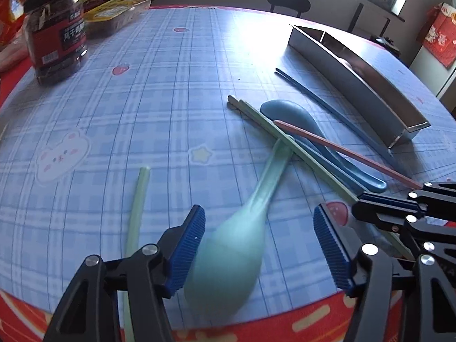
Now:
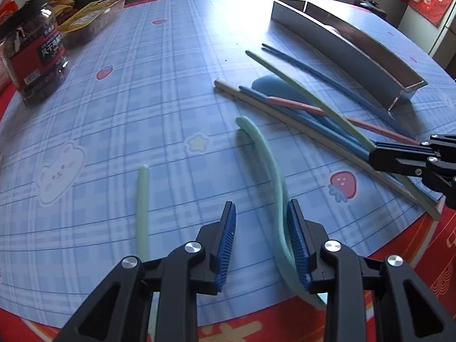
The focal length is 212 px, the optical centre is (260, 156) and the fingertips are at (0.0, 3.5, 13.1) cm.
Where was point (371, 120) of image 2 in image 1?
[371, 155]
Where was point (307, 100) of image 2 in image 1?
[311, 128]
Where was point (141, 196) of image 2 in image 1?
[138, 195]
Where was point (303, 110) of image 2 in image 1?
[305, 137]
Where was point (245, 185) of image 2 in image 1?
[240, 201]
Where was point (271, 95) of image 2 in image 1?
[277, 119]
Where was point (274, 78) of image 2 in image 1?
[282, 103]
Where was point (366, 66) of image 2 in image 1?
[372, 102]
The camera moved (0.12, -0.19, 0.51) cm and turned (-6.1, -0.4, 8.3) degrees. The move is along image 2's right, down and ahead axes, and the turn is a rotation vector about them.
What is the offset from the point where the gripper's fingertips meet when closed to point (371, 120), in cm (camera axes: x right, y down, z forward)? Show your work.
Match in image 1: (371, 155)
Lens distortion: too large to triangulate
Depth ≈ 20.7 cm
Right of the camera ≈ 12.3 cm
Down from the camera ≈ -4.0 cm
From the fingertips = (right, down, depth) − fingertips = (12.3, -4.0, 20.7) − (0.0, 3.5, 13.1) = (12.3, -7.5, 7.6) cm
Between the fingers? no
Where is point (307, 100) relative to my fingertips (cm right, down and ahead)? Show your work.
Match in image 1: (311, 128)
Lens distortion: small
Without the rotation = (311, 128) rotated by (6.1, 0.4, -8.3) degrees = (307, 97)
Shift in y = 97 − 100 = -3 px, too small to triangulate
Depth ≈ 18.1 cm
Right of the camera ≈ 4.3 cm
Down from the camera ≈ -5.0 cm
From the fingertips = (right, down, depth) − fingertips = (4.3, -5.0, 18.1) − (0.0, 3.5, 13.1) = (4.3, -8.5, 5.0) cm
Between the fingers? no
